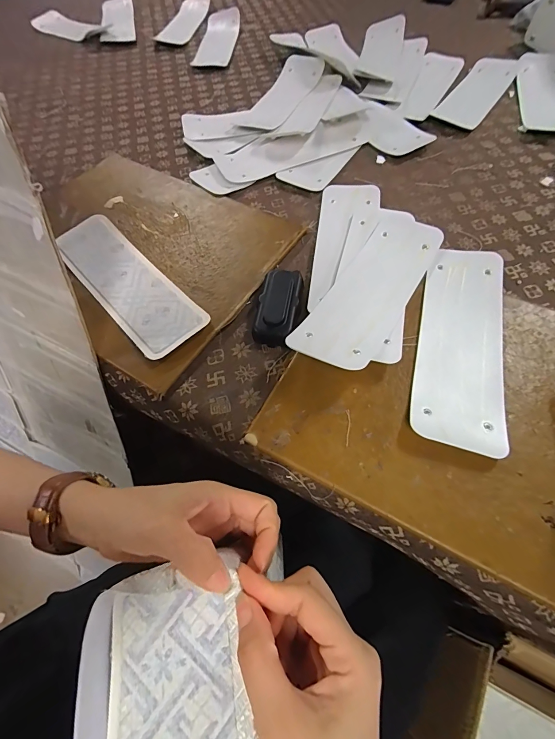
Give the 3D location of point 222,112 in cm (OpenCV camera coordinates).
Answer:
(-11.1, -51.9, 69.4)

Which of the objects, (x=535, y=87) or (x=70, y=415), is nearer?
(x=70, y=415)

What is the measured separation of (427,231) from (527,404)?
25.0 cm

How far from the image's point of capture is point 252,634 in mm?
184

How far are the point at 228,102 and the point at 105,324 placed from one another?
598 millimetres

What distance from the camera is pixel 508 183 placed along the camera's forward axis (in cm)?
53.7

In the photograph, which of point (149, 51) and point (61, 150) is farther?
point (149, 51)

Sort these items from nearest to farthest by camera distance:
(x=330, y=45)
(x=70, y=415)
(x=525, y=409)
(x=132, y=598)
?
(x=132, y=598) → (x=525, y=409) → (x=70, y=415) → (x=330, y=45)

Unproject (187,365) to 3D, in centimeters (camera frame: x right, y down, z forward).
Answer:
(-10.2, -0.4, 39.2)

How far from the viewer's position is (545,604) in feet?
0.86

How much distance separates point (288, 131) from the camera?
59.7cm

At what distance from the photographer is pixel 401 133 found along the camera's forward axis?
0.61 metres

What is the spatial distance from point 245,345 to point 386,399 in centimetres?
16.9

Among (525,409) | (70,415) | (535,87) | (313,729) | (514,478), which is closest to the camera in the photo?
(313,729)

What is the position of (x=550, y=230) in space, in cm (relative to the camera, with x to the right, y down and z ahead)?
(38.2, -19.5, 48.1)

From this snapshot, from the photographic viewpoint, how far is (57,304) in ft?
1.23

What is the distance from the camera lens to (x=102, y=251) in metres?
0.48

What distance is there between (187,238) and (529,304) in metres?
0.45

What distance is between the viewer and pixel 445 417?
0.33 meters

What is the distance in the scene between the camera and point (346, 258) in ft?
1.49

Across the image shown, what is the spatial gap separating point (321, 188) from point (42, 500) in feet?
1.79

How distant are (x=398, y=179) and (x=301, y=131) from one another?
18.7 cm

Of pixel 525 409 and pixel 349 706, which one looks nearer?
pixel 349 706
